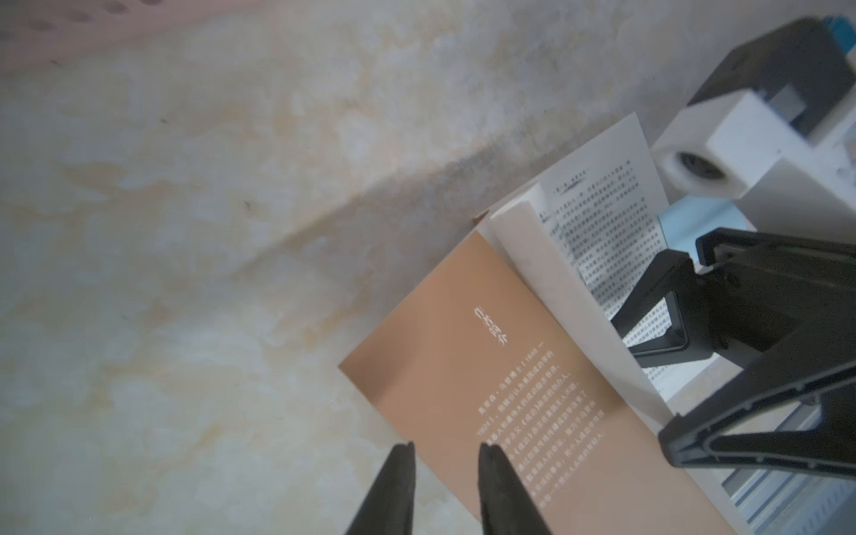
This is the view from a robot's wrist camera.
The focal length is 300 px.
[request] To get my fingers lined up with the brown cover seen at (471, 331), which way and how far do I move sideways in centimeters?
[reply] 1.6 cm to the right
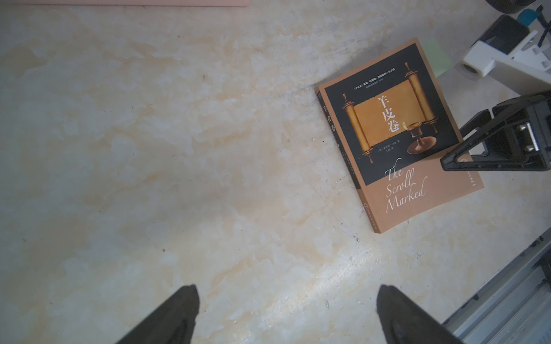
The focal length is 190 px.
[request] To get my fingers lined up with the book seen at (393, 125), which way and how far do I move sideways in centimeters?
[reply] 15.5 cm to the right
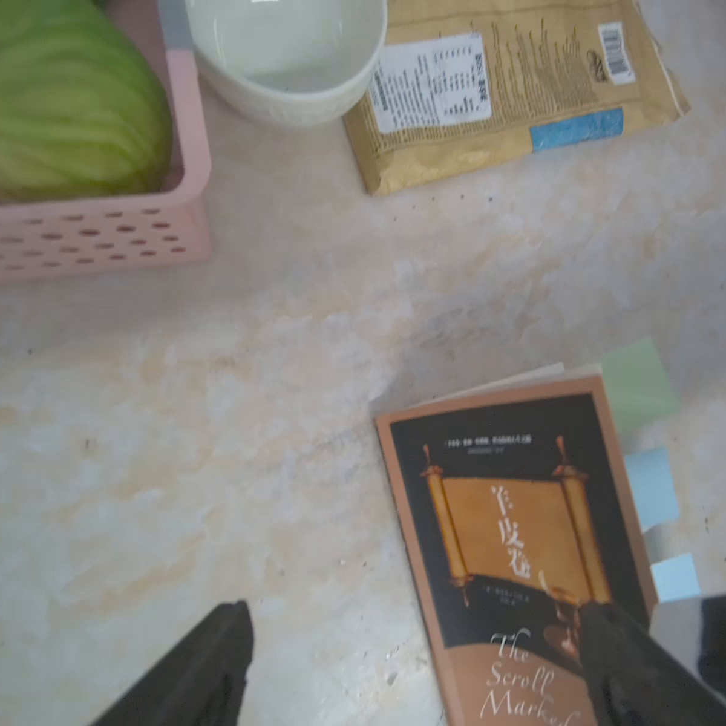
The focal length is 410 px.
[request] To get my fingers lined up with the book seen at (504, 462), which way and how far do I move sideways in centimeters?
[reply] 5.5 cm to the right
